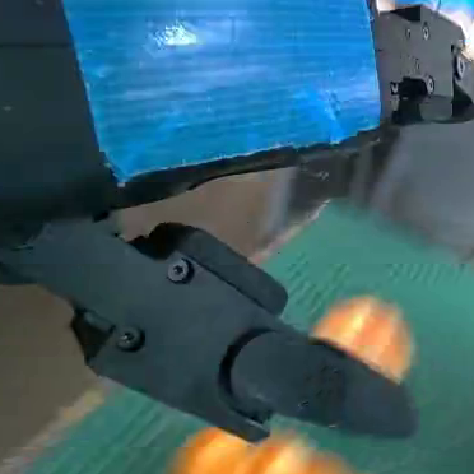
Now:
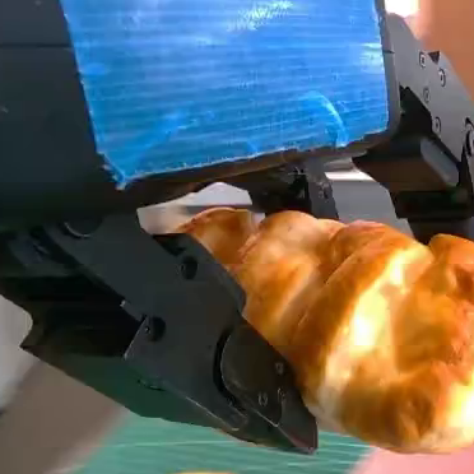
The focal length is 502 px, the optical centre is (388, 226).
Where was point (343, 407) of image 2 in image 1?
moved
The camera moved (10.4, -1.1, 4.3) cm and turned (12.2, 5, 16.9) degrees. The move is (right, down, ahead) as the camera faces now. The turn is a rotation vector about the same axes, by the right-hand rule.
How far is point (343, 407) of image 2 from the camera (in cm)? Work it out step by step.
Match in image 1: it moved, so can't triangulate
Depth by eye ≈ 10.3 cm
